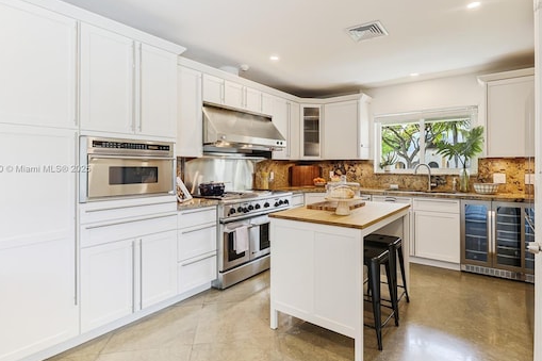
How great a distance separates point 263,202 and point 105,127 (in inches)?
72.4

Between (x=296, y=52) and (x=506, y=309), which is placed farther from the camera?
(x=296, y=52)

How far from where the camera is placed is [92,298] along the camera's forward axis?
90.6 inches

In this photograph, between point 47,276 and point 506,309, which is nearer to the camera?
point 47,276

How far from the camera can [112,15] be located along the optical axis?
8.40 feet

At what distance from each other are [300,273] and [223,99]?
2.18 metres

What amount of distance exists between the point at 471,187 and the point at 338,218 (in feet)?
9.53

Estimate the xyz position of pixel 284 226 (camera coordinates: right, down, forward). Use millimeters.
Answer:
(111, 342, 2279)

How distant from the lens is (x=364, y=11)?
235cm

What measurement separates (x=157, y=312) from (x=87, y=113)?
173 cm

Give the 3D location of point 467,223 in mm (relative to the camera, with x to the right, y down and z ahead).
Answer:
(2348, 505, 3419)

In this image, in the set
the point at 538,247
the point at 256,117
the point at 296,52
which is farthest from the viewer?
the point at 256,117

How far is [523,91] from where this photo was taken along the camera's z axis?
3.19 meters

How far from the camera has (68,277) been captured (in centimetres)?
218

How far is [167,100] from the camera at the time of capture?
2744 millimetres

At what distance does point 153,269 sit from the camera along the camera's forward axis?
8.71 feet

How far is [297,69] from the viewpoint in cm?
386

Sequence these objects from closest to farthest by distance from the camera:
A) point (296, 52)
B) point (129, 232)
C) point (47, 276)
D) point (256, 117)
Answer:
1. point (47, 276)
2. point (129, 232)
3. point (296, 52)
4. point (256, 117)

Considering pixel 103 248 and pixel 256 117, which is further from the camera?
pixel 256 117

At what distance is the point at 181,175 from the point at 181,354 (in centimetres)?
192

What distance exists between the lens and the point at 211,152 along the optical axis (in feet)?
12.3

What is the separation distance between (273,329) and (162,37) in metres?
2.83

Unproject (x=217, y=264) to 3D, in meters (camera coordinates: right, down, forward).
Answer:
(-0.53, 0.86, 3.17)
